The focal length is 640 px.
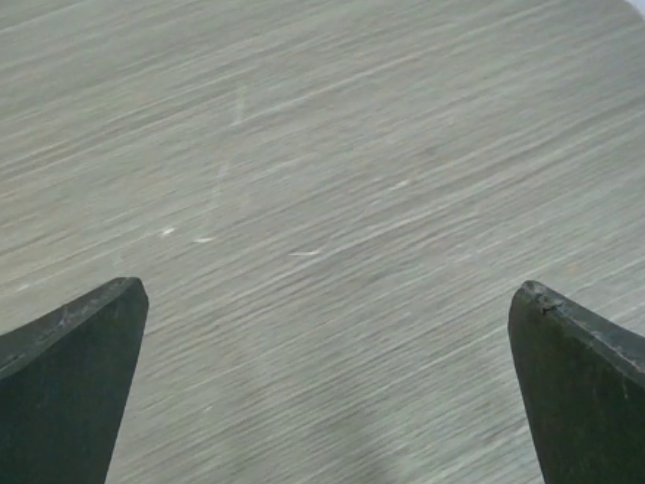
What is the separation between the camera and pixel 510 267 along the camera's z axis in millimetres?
287

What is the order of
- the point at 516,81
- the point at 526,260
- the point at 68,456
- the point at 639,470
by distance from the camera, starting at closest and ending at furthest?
1. the point at 639,470
2. the point at 68,456
3. the point at 526,260
4. the point at 516,81

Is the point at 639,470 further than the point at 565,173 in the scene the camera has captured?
No

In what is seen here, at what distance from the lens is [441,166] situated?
1.028 feet

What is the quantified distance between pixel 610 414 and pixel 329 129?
0.809 feet

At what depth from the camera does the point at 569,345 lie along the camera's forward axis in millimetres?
113

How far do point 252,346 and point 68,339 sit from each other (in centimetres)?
16.6

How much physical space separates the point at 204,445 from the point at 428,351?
9.9cm

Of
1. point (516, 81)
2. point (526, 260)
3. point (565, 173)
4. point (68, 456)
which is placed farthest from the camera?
point (516, 81)

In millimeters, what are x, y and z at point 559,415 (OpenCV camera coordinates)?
(45, 33, 119)

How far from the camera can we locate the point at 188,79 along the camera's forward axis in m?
0.342

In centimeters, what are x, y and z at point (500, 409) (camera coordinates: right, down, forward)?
(7.2, 6.8, 25.8)

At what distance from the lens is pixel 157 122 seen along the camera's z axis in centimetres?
32.9

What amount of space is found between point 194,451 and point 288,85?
0.622 ft

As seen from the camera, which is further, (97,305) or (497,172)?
(497,172)

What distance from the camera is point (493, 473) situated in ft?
0.810

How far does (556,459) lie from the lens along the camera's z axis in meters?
0.121

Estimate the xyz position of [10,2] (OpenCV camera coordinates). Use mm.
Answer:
(-185, -143, 373)

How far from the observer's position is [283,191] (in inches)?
12.15

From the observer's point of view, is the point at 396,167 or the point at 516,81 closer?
the point at 396,167

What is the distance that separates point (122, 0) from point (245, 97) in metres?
0.108

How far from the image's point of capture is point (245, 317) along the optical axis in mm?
279

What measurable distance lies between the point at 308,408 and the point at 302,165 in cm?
11.9
